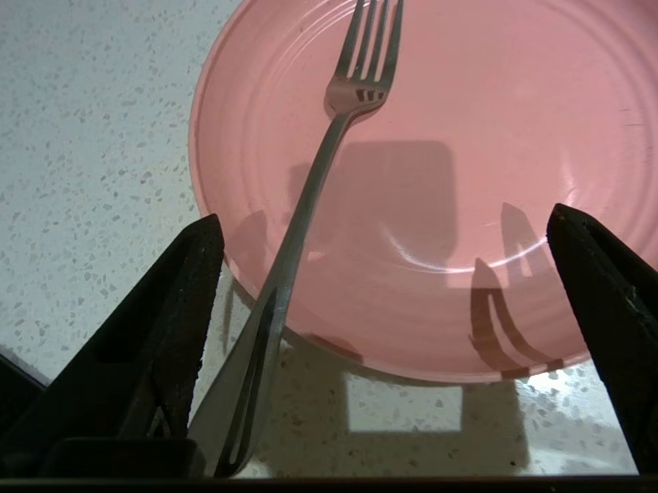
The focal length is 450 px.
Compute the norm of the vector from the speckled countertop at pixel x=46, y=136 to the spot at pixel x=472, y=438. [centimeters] 24.4cm.
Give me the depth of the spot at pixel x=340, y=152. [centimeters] 19.4cm.
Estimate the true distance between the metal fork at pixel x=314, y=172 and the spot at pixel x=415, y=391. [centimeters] 9.7cm.
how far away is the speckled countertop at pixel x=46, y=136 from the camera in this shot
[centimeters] 23.3cm.
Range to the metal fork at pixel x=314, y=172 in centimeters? 19.0cm.
